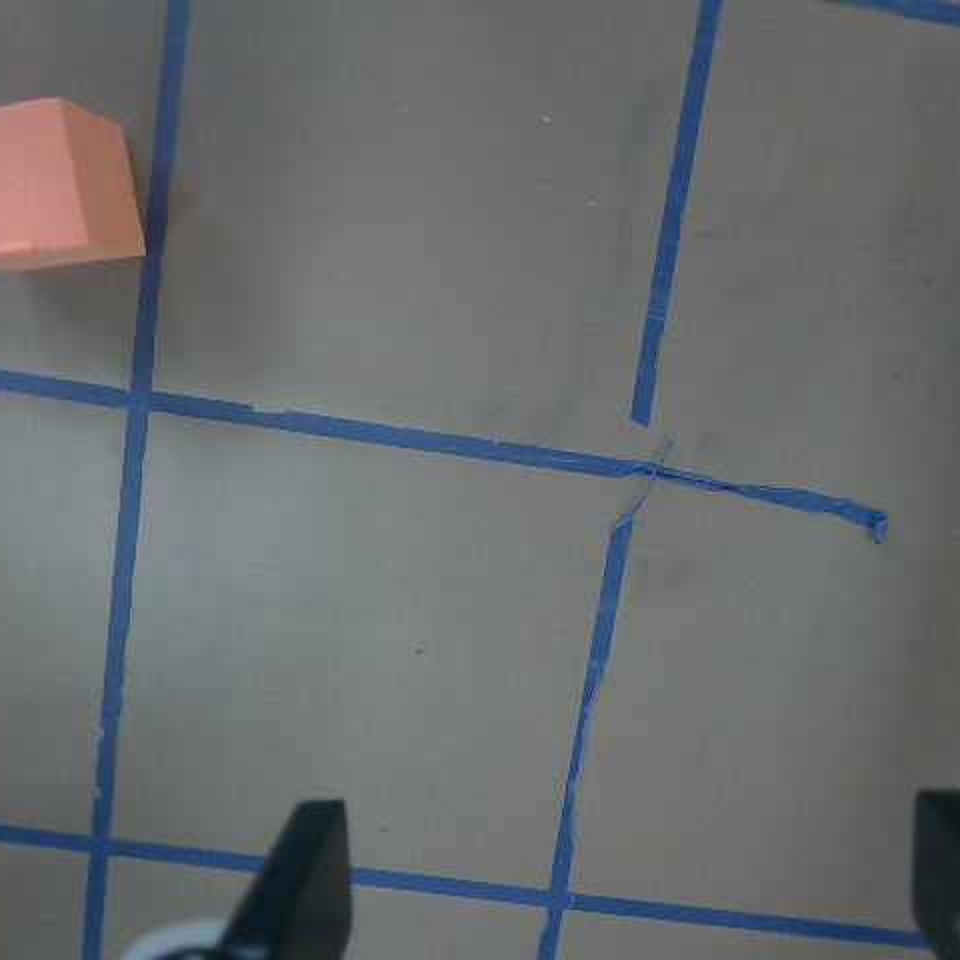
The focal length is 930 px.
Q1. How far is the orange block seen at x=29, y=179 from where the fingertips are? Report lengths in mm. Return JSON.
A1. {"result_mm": 365}

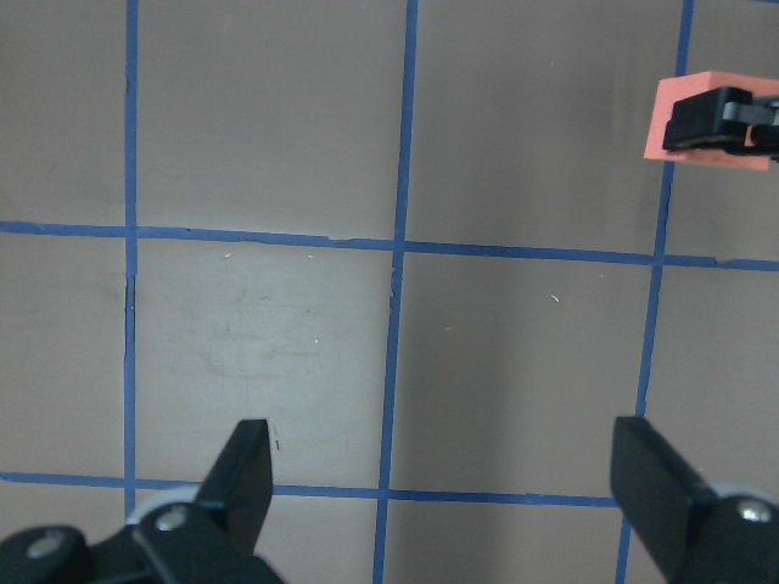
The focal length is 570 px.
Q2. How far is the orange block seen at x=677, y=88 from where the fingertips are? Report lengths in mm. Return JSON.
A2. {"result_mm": 357}

